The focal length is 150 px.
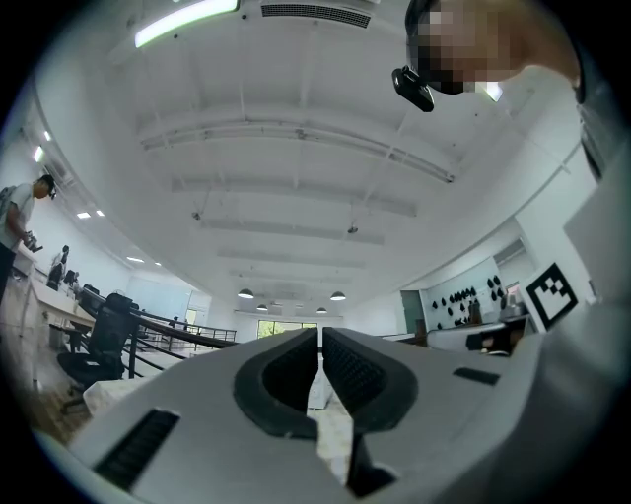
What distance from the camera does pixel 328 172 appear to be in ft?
8.06

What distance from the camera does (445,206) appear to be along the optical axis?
8.048 feet

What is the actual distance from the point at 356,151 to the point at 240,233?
3644 mm

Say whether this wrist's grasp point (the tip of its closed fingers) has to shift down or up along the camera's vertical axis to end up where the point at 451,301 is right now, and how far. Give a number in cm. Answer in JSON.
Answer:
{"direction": "down", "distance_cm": 147.2}

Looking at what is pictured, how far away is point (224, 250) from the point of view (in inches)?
188.38

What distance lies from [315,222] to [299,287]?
163.60 inches

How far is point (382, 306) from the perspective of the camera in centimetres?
476.7

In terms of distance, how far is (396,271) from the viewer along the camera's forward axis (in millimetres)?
3937

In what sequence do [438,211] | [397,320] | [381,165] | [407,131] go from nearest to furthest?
[407,131] → [381,165] → [438,211] → [397,320]

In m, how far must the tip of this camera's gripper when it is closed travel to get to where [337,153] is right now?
2.60

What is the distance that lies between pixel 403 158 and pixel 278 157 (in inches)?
78.73

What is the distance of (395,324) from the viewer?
3947 millimetres

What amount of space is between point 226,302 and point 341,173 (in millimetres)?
6803

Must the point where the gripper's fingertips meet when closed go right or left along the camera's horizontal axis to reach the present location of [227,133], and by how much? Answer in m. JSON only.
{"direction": "left", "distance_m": 1.290}

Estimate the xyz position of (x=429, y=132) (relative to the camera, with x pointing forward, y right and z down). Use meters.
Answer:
(1.475, 1.615, -1.716)

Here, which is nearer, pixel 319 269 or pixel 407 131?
pixel 407 131

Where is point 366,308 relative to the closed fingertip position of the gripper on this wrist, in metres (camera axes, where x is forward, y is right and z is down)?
(5.642, 2.041, 2.304)

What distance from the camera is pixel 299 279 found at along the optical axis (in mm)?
6329

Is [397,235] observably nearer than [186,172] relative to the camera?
No

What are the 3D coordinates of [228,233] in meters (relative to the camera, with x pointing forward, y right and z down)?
(3.999, -2.601, -0.530)

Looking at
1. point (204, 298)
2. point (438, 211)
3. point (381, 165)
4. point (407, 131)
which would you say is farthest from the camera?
point (204, 298)

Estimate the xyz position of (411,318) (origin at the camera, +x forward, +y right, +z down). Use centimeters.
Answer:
(397.5, 297.6, 210.0)

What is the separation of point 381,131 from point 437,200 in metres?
2.12

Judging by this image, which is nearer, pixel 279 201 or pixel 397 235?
pixel 279 201

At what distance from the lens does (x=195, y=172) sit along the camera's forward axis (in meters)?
2.22

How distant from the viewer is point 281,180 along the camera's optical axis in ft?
8.56

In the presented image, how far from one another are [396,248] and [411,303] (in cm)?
196.1
